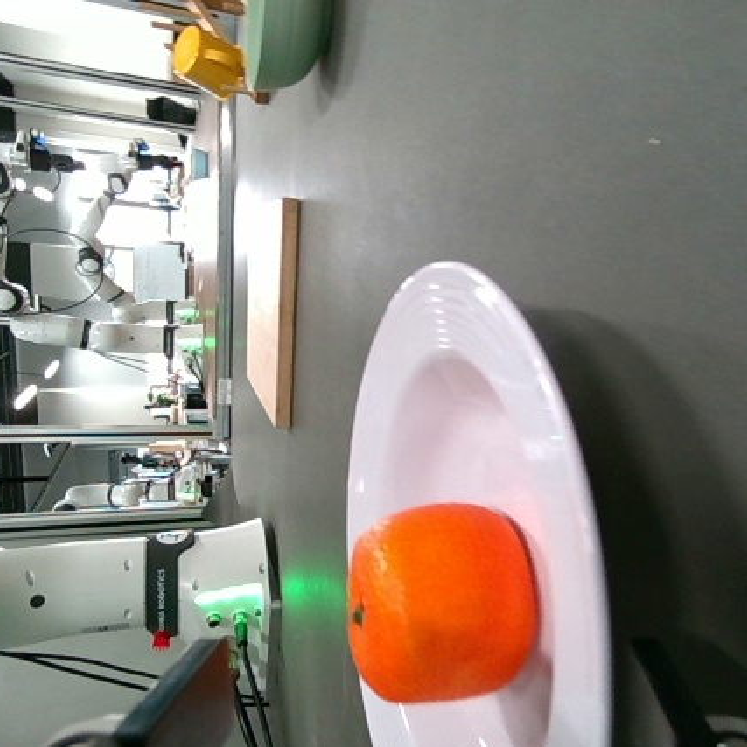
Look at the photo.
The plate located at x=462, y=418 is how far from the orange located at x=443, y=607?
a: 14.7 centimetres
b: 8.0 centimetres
b: 8.0 centimetres
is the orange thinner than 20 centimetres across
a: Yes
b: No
a: Yes
